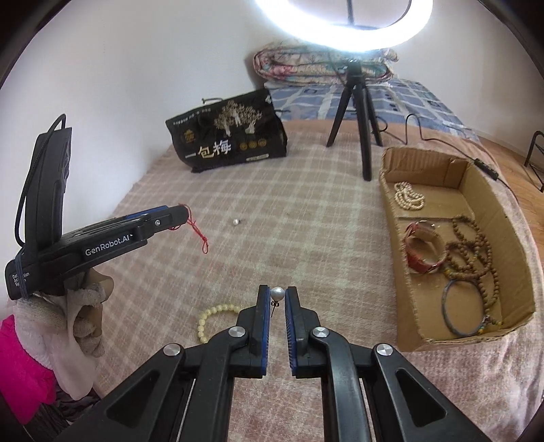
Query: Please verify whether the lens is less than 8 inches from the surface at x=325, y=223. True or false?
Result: false
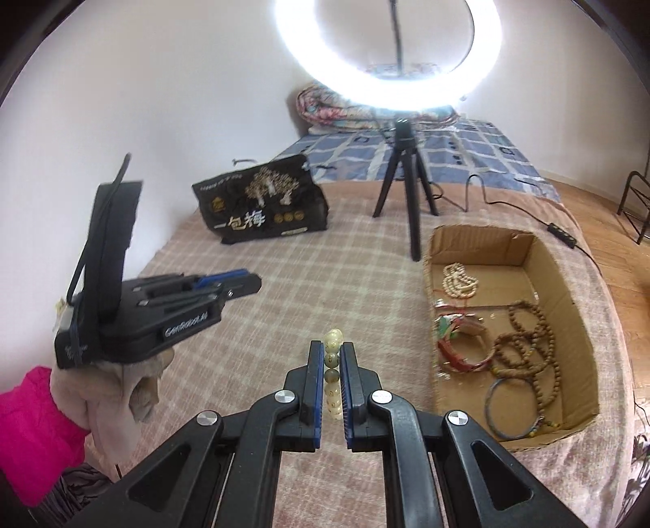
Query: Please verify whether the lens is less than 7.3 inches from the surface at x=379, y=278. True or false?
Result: false
